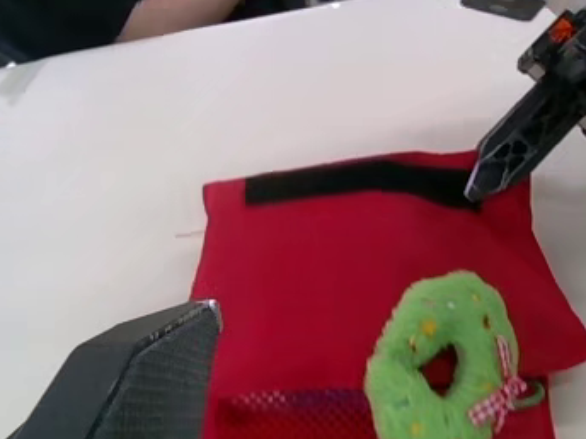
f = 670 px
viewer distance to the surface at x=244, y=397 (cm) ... 28.4
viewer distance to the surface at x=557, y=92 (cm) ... 30.5
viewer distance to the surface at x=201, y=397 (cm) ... 9.7
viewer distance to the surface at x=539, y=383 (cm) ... 26.2
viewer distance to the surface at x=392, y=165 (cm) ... 36.3
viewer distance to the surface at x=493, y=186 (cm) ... 32.1
